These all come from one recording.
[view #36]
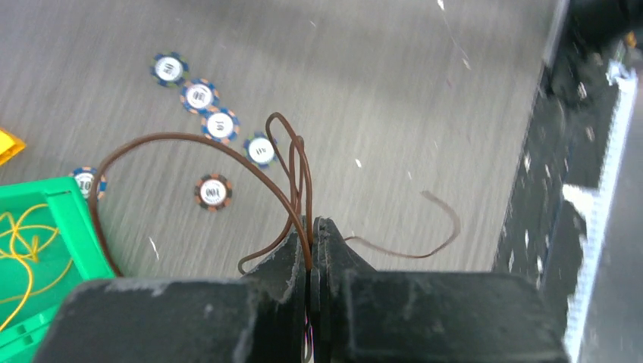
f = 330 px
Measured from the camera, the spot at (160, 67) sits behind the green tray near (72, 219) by 5.6 centimetres.
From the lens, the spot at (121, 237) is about 34.5 centimetres away.
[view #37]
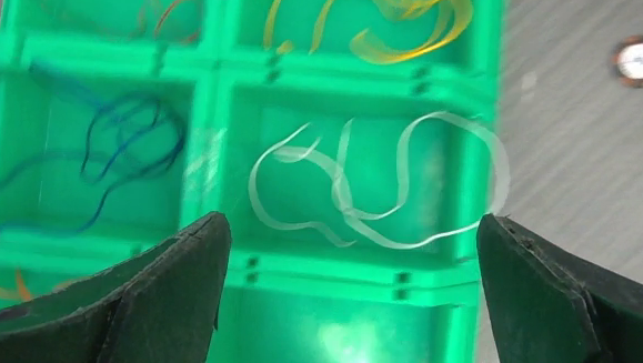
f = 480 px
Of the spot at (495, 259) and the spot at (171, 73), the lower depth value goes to the spot at (495, 259).
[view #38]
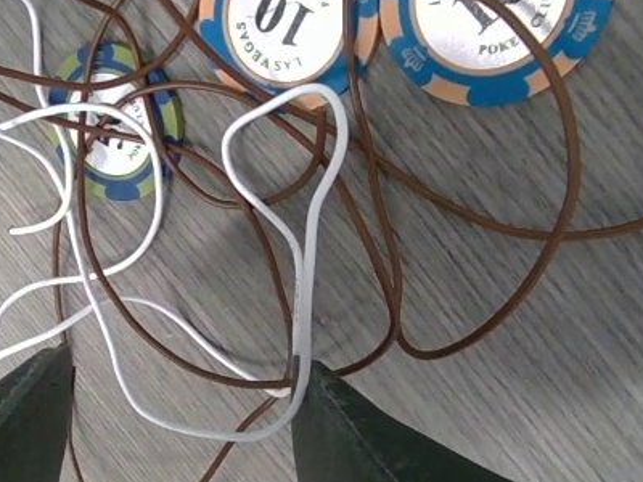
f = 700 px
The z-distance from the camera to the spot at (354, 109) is 15.3 centimetres.
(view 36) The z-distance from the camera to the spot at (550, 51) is 41.6 centimetres.
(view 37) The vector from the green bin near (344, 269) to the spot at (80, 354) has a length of 22.0 centimetres.
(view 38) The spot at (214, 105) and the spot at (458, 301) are 7.1 centimetres apart.
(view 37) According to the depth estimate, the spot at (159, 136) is 38.0 centimetres from the camera.
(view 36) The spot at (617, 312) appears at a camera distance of 39.5 centimetres.
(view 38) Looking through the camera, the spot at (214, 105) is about 16.5 centimetres away.
